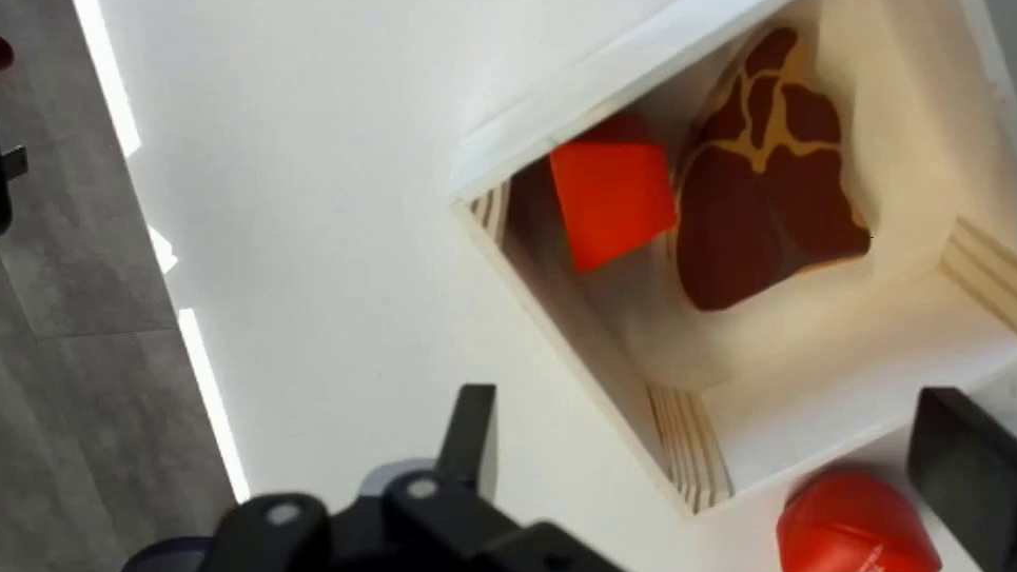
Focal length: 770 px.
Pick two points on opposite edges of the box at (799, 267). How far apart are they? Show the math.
Real span ≈ 13.2 cm
Edges: (681, 21), (880, 435)
Span in pixels = √((880 - 681)² + (435 - 21)²) = 459 px
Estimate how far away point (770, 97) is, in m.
0.23
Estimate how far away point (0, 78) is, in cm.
105.2
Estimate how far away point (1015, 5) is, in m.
0.23
